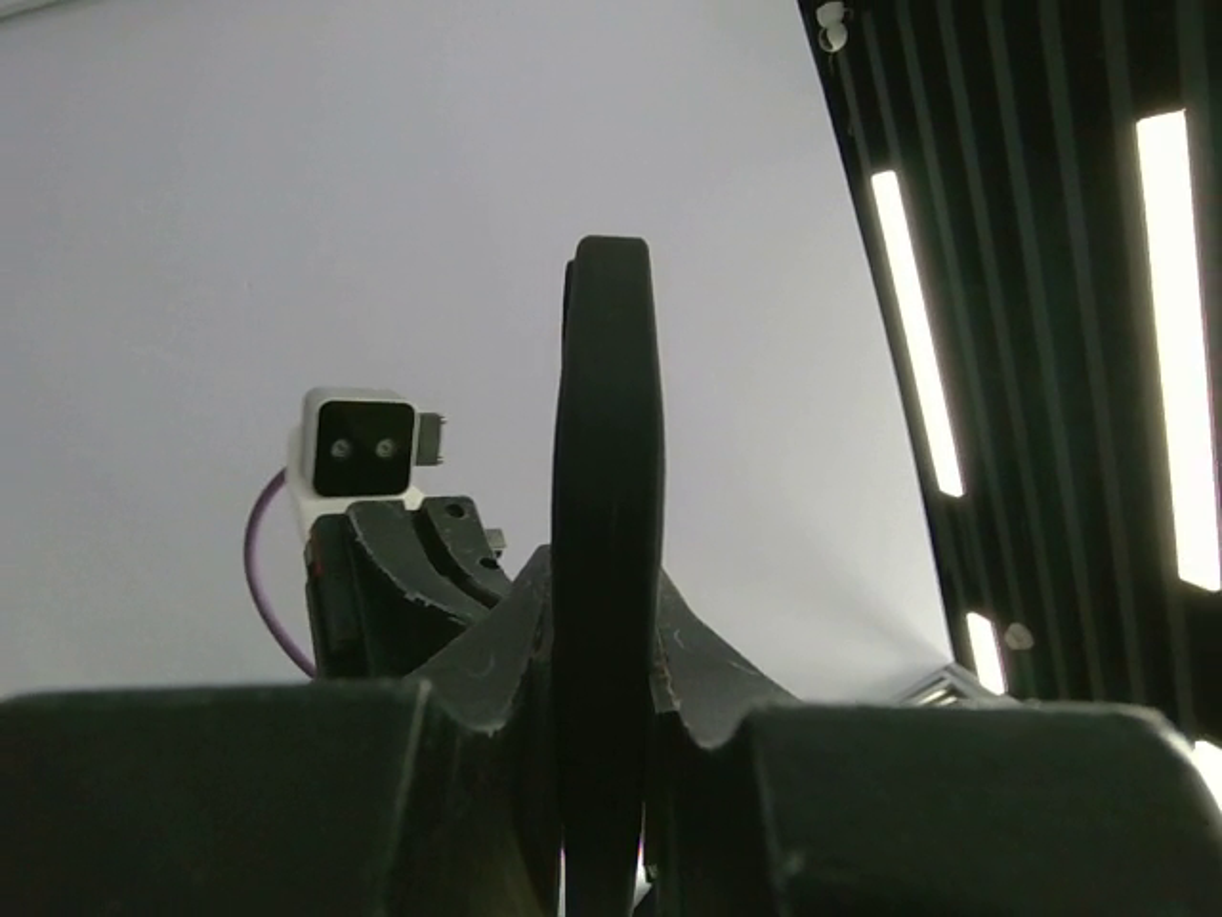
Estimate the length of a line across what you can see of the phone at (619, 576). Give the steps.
Physical size ≈ 1.2 cm
Opposite edges: (552, 575), (659, 577)
Size in pixels = √((659 - 552)² + (577 - 575)²) = 107 px
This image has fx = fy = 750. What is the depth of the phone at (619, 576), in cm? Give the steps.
Depth = focal length × physical size / size in pixels = 750 × 1.2 / 107 = 8.4 cm
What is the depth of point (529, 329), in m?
0.73
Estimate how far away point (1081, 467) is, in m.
2.12
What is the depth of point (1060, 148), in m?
1.80
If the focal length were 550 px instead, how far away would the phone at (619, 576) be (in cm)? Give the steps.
Depth = focal length × physical size / size in pixels = 550 × 1.2 / 107 = 6.2 cm
